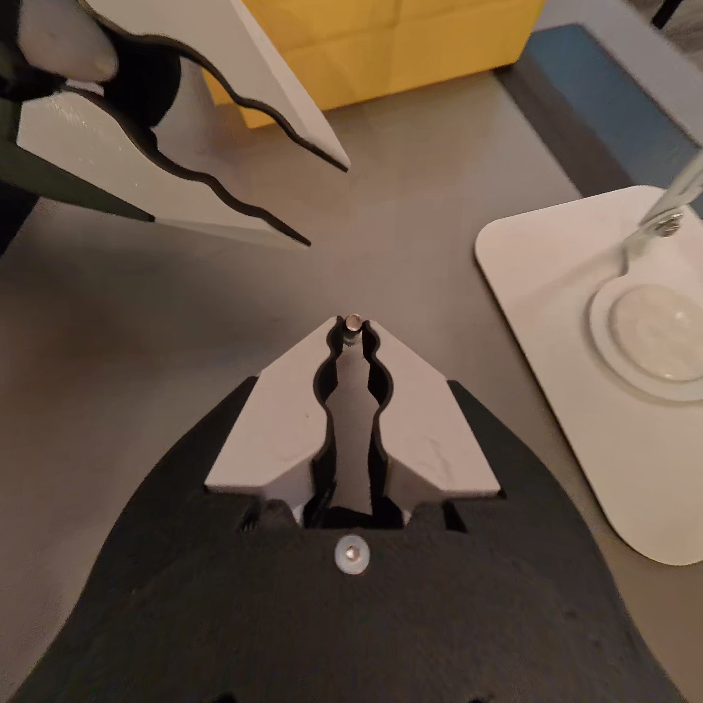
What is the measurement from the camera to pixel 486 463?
69mm

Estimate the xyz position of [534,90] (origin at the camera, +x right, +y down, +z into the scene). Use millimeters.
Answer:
(170, -243, 275)

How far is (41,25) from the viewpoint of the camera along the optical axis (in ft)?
0.317

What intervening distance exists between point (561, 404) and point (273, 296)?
0.648 feet

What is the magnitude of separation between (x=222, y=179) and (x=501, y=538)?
29.5cm

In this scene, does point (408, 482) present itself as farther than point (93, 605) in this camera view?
Yes

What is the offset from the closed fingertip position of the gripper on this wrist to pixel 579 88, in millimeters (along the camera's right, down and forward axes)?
(212, -231, 122)

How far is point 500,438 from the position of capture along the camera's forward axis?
0.076 metres

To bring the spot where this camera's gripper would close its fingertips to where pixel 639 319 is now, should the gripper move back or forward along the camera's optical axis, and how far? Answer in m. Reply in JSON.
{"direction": "forward", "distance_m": 0.033}

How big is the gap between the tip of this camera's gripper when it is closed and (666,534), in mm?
198

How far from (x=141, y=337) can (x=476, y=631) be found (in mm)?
232

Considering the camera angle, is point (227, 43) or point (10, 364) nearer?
point (227, 43)

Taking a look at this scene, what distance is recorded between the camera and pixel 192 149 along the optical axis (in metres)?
0.258

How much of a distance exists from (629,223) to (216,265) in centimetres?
30.7

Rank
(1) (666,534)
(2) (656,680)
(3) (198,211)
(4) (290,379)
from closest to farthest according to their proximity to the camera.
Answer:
1. (2) (656,680)
2. (4) (290,379)
3. (3) (198,211)
4. (1) (666,534)

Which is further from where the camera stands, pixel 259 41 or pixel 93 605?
pixel 259 41

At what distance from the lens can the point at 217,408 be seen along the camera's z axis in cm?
8.3

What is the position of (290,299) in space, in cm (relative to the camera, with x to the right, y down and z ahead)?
(-4.3, -3.7, 20.8)

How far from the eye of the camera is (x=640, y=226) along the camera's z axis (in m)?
0.201

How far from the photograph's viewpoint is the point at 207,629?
41 mm

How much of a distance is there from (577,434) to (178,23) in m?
0.250

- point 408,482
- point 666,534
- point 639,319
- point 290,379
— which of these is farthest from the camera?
point 639,319

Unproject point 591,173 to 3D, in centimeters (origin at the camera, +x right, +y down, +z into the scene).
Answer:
(19.6, -14.5, 24.0)

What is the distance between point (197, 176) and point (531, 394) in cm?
20.9

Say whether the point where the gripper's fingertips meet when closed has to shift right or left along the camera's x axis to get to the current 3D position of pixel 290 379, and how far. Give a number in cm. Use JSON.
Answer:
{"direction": "left", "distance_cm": 2.0}

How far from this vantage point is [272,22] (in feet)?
0.659

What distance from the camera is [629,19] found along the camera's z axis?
308 millimetres
